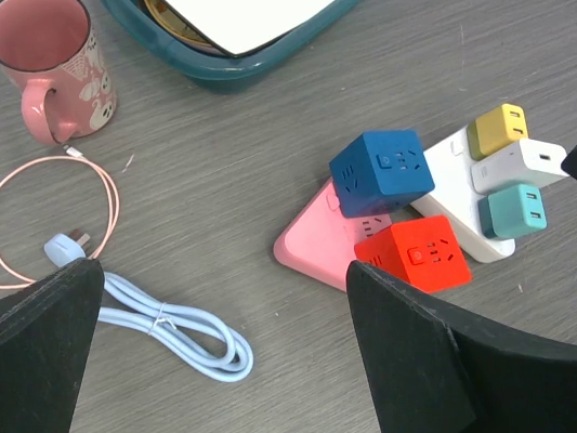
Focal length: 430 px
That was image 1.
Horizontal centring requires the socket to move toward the left.
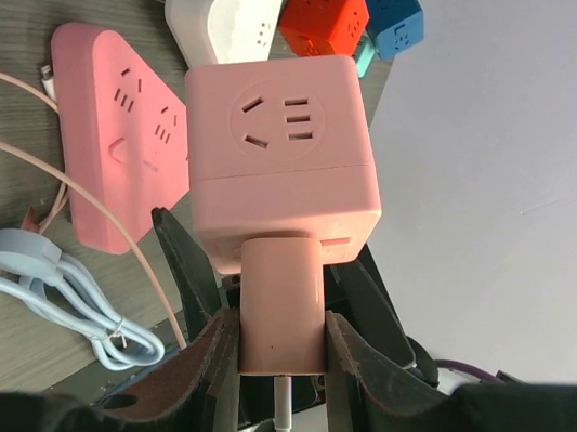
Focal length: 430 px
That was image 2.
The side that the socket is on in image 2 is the left.
